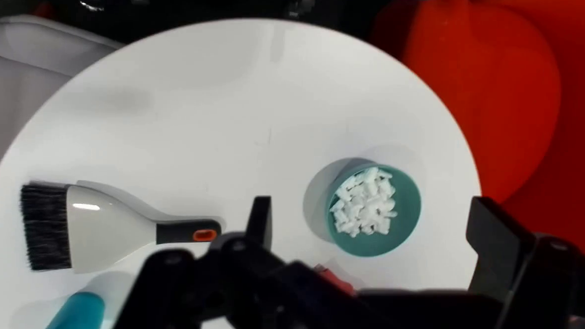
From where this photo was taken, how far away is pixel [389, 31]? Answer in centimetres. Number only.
102.9

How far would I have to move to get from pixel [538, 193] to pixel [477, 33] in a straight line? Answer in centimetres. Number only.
53.4

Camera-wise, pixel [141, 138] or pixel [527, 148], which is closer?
pixel [141, 138]

